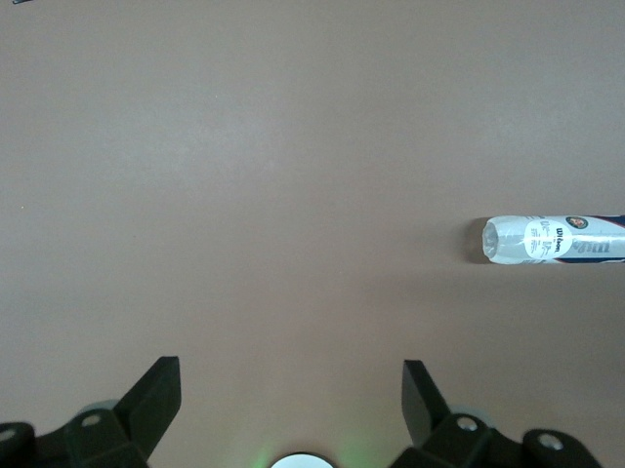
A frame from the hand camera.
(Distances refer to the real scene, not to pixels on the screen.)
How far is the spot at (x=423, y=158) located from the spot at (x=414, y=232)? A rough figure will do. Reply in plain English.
The distance of the spot at (x=423, y=158) from the spot at (x=414, y=232) is about 121 millimeters.
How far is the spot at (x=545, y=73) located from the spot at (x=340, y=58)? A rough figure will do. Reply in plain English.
The distance of the spot at (x=545, y=73) from the spot at (x=340, y=58) is about 318 millimeters.
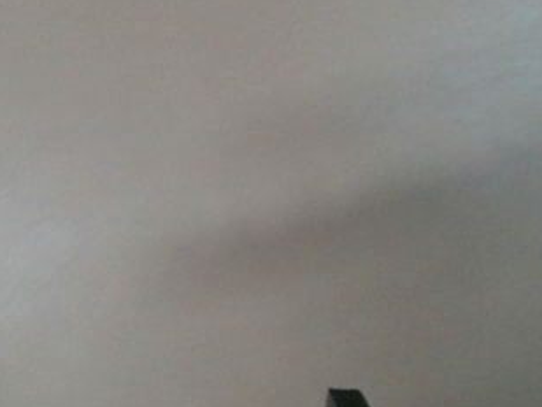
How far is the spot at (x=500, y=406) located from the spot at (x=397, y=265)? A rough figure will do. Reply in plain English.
The distance of the spot at (x=500, y=406) from the spot at (x=397, y=265) is about 107 millimeters.
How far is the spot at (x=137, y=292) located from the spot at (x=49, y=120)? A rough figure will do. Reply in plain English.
The distance of the spot at (x=137, y=292) from the spot at (x=49, y=120) is about 122 millimeters.
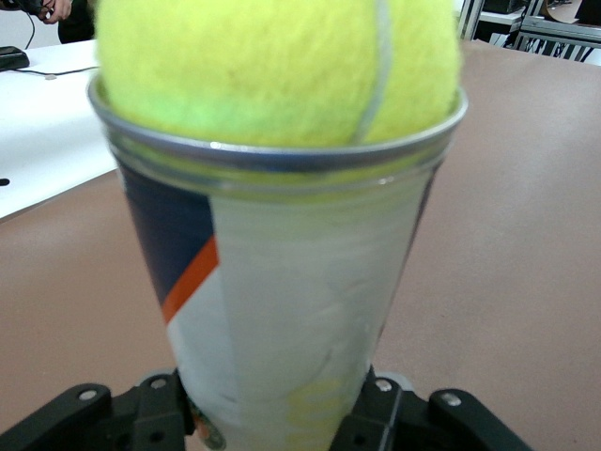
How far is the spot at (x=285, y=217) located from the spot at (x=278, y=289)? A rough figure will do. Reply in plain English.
The distance of the spot at (x=285, y=217) from the spot at (x=278, y=289) is about 18 millimeters.
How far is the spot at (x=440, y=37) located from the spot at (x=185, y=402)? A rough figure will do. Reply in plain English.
The distance of the spot at (x=440, y=37) from the spot at (x=185, y=402) is about 125 millimeters.
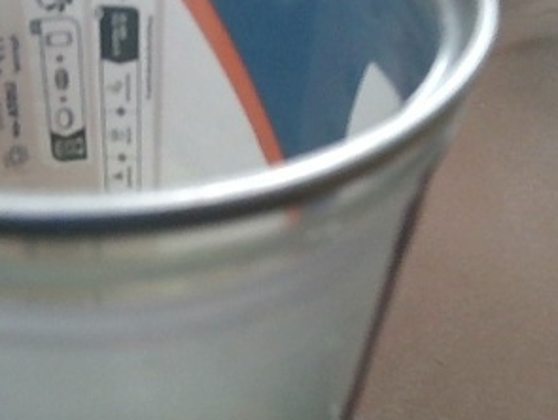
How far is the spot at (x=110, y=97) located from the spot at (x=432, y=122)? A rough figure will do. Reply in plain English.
The distance of the spot at (x=110, y=97) from the spot at (x=432, y=122) is about 85 millimeters.
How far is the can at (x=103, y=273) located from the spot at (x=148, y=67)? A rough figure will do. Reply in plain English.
The distance of the can at (x=103, y=273) from the spot at (x=148, y=67) is about 89 millimeters.
